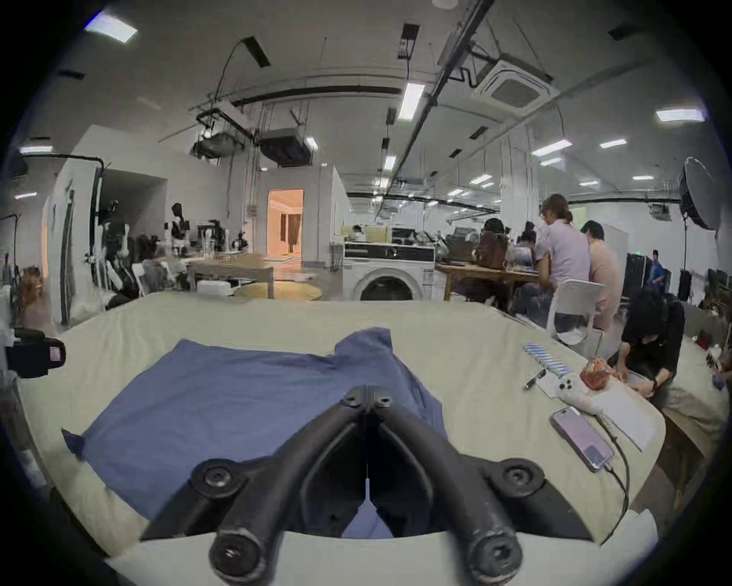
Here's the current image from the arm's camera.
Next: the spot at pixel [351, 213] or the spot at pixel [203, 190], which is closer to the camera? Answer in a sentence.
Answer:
For the spot at pixel [351, 213] versus the spot at pixel [203, 190], closer to the camera is the spot at pixel [203, 190].
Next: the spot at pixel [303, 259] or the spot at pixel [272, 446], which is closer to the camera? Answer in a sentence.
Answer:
For the spot at pixel [303, 259] versus the spot at pixel [272, 446], closer to the camera is the spot at pixel [272, 446].
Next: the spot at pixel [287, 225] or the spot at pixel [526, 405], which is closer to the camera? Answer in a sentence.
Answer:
For the spot at pixel [287, 225] versus the spot at pixel [526, 405], closer to the camera is the spot at pixel [526, 405].
